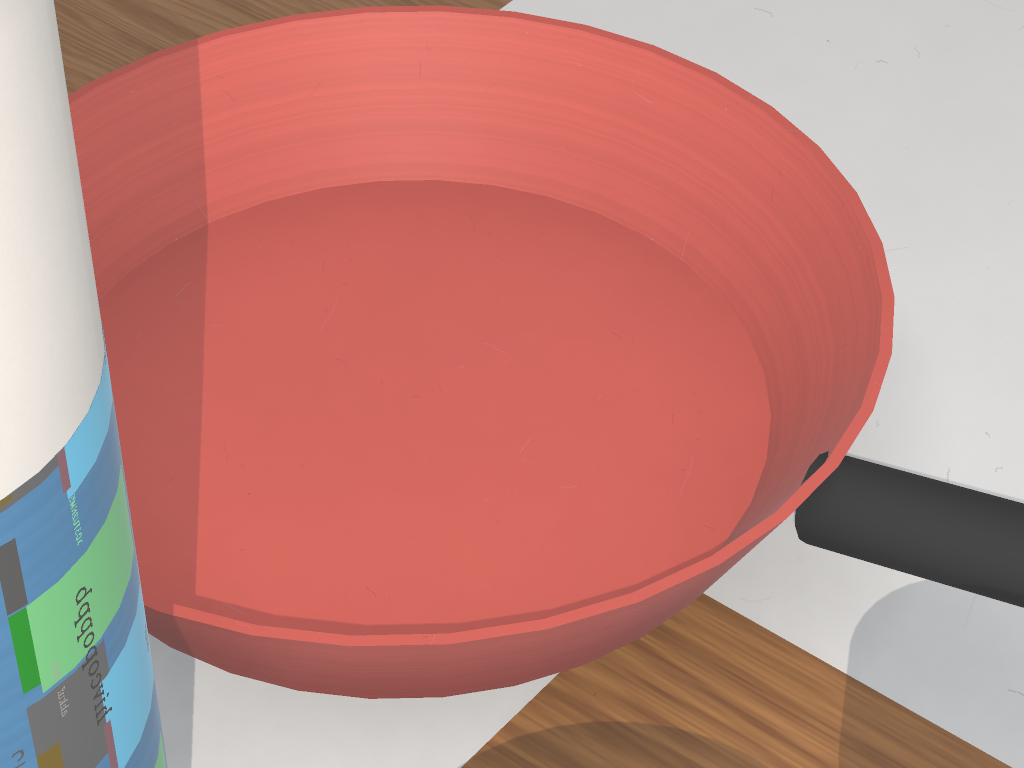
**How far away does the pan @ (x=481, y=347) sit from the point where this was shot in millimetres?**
641 mm

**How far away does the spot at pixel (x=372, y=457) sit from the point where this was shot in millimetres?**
610 mm

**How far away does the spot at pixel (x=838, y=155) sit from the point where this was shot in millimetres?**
710 mm

